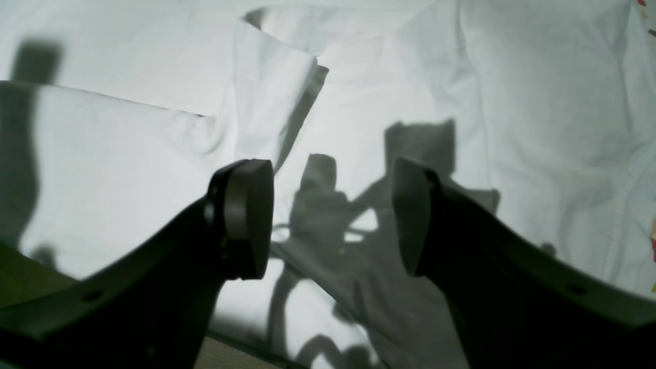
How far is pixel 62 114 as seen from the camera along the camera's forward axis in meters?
0.24

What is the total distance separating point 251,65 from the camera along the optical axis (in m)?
0.21

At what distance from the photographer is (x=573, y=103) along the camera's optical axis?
177 millimetres

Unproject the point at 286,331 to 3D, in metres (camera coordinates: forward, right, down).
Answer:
(0.199, -0.029, 0.104)

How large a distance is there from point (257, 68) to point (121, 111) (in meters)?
0.12

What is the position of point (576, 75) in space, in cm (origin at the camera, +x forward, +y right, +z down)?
(17.6, 15.7, -7.0)

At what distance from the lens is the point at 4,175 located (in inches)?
9.57

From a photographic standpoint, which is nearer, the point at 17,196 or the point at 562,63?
the point at 562,63

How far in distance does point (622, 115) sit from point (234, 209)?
0.788 ft

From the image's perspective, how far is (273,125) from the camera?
0.20 m

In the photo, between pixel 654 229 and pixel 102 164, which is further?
pixel 102 164

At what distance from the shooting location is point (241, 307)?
0.662ft

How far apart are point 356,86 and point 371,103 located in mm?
17

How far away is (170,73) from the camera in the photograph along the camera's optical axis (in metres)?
0.22

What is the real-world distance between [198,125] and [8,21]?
21.2cm

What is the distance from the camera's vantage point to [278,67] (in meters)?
0.20

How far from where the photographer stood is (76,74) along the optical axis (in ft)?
0.76

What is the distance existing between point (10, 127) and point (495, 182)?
39.7 cm

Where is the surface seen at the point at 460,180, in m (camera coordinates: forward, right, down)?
(0.188, 0.089, -0.003)

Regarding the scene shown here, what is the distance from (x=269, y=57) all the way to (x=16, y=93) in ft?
0.77
